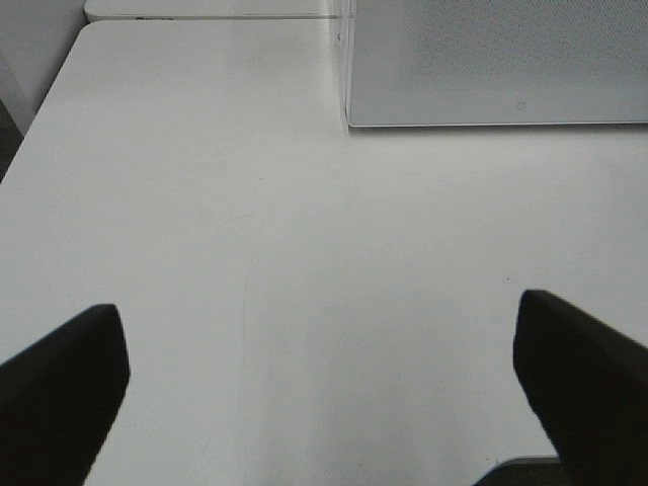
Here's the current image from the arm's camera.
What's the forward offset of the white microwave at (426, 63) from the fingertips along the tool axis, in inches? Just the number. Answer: 15.6
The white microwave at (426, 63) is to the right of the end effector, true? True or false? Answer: true
